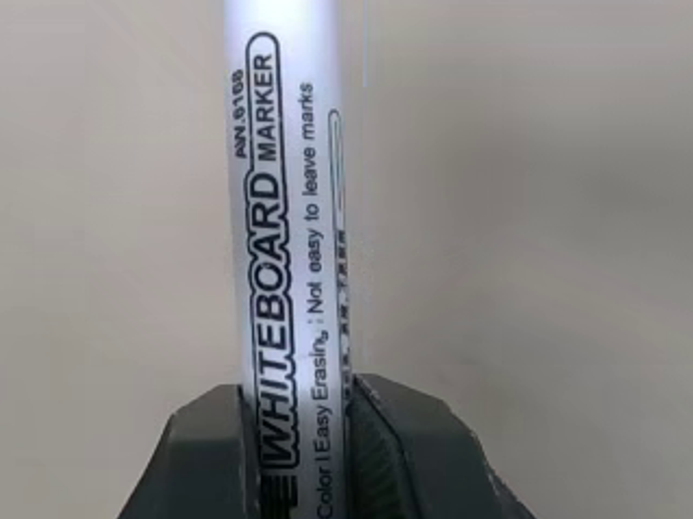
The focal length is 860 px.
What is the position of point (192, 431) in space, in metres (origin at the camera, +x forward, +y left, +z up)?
(0.078, 0.014, -0.016)

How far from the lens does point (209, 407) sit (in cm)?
8.6

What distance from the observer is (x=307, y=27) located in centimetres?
9.4

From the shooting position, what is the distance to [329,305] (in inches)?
3.66

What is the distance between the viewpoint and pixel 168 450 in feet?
0.245

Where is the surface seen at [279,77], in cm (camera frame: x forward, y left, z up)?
(9.3, 0.7, 1.9)

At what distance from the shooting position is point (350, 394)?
0.305 ft

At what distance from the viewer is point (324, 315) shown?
9.3cm

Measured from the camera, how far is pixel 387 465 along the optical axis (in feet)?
0.252

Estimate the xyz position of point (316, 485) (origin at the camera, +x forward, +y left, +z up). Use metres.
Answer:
(0.090, 0.003, -0.024)

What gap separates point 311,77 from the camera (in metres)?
0.094

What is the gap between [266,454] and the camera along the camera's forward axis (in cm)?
9.0
